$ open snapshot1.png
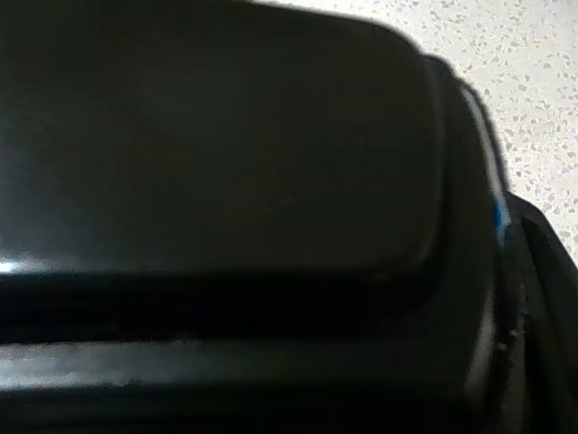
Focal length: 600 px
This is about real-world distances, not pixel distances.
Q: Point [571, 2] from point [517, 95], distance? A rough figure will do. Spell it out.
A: nine centimetres
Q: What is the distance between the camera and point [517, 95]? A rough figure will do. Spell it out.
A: thirty-one centimetres
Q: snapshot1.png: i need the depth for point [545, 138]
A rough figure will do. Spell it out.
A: twenty-nine centimetres
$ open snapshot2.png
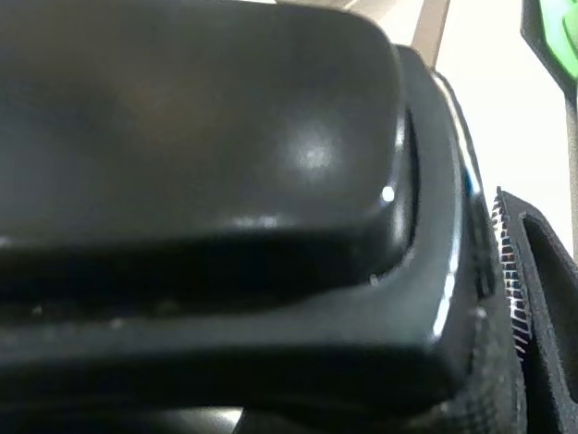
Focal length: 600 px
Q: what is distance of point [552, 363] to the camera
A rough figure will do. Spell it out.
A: seven centimetres
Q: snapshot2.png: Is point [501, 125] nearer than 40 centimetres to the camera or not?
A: no
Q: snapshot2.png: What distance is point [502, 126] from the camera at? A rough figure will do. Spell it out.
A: sixty-five centimetres
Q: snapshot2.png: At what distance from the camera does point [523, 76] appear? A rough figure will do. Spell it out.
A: seventy-four centimetres
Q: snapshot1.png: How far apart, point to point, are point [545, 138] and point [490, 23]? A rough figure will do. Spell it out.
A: nine centimetres
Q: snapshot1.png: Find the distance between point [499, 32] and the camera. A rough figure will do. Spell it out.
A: thirty-three centimetres
